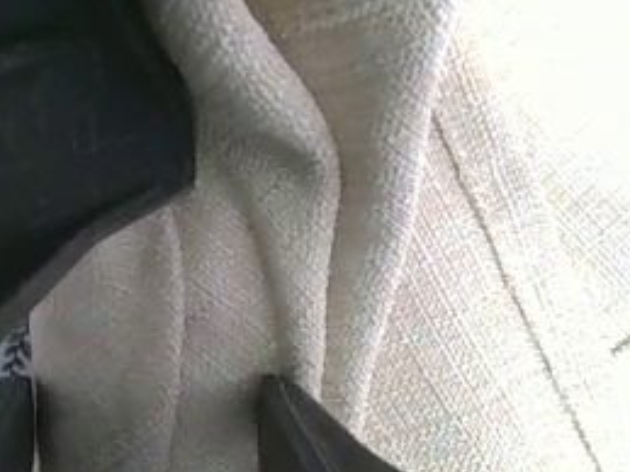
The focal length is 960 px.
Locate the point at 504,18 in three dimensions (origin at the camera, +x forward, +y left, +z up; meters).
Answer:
(0.146, -0.027, 0.031)

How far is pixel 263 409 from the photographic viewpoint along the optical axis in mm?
141

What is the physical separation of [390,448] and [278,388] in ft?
0.101

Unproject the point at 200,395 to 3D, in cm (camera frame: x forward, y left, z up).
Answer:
(14.2, 1.7, -2.4)

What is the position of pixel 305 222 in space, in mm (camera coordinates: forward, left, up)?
(134, 2, 2)

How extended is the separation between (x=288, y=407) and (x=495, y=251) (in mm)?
44

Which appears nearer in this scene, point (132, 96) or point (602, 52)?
point (132, 96)

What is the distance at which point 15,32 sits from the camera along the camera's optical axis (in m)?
0.088

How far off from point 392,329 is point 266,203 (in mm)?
34

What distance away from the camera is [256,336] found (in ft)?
0.461

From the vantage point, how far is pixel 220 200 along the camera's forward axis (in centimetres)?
13.2

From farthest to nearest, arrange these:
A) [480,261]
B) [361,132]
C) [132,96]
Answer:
[480,261] → [361,132] → [132,96]

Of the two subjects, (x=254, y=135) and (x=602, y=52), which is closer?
(x=254, y=135)

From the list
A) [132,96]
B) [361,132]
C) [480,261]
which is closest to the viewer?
[132,96]

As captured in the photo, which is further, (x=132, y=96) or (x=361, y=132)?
(x=361, y=132)

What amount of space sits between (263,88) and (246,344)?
0.040 meters

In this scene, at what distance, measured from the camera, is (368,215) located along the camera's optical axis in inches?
5.32

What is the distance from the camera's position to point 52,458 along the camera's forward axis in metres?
0.144

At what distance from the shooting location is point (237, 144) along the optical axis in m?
0.128

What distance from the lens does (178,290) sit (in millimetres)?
136

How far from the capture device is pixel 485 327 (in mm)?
156

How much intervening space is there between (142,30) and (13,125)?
2.6 centimetres
